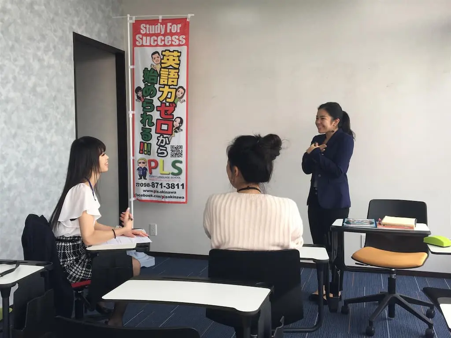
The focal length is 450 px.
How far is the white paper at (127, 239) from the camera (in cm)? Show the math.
Opposite edges: (105, 242), (151, 241)
Real span ≈ 26.4 cm
Apparent span = sqrt((151 - 105)^2 + (242 - 241)^2) = 46 px
Distance = focal length * real span / apparent span = 450 * 26.4 / 46 = 258.3 cm
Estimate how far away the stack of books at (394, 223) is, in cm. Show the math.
Opposite edges: (378, 221), (416, 224)
Real span ≈ 24.4 cm
Apparent span = sqrt((416 - 378)^2 + (224 - 221)^2) = 38 px
Distance = focal length * real span / apparent span = 450 * 24.4 / 38 = 288.9 cm
